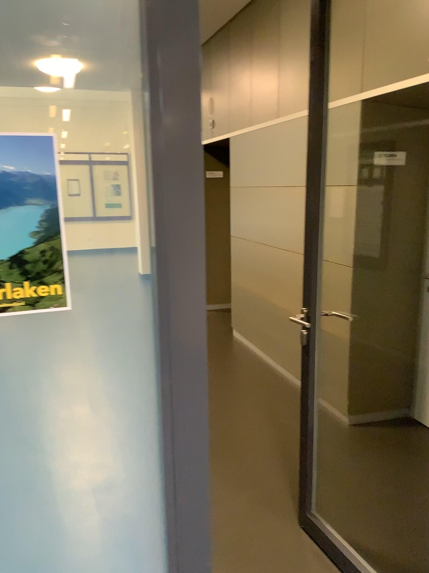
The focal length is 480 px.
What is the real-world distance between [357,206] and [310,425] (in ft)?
4.89

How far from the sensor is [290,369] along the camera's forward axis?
398 cm

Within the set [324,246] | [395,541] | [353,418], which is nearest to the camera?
[395,541]

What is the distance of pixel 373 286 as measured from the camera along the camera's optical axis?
310cm

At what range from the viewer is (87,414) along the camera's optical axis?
3.47m

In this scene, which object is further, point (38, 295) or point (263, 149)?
point (263, 149)

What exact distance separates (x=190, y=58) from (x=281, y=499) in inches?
89.2

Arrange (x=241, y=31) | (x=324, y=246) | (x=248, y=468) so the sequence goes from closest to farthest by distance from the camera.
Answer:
(x=248, y=468) → (x=324, y=246) → (x=241, y=31)

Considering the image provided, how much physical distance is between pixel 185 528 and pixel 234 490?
175 cm

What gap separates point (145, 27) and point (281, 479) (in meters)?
2.42

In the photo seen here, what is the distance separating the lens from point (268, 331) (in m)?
4.31

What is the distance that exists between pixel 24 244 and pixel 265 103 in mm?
3633

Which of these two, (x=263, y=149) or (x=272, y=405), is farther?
(x=263, y=149)

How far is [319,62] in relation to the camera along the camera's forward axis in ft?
6.09

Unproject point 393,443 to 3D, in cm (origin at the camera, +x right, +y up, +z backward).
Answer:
(113, -102, -300)

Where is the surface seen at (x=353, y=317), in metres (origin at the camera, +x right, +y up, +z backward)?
(0.92, -0.25, -3.14)

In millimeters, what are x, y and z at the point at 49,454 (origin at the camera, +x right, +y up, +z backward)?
(-1020, -1079, -2953)

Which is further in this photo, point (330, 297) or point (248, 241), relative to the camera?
point (248, 241)

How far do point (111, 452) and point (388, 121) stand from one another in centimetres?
269

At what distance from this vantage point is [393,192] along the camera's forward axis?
296 cm

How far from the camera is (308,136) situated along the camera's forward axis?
194 cm

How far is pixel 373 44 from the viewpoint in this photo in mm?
2689

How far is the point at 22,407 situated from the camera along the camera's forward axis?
354cm
